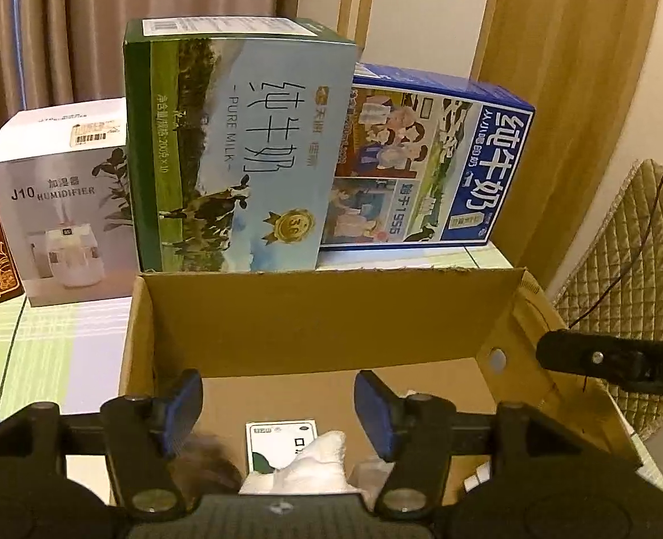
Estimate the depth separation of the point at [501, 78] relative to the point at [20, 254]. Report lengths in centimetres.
23 centimeters
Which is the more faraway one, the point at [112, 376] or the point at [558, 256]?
the point at [558, 256]
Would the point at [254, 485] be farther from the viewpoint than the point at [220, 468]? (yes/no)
no
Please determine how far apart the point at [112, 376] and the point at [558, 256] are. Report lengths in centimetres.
101 centimeters
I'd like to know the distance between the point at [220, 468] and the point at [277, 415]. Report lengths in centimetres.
7 centimeters
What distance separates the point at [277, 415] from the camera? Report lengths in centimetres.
36 centimeters
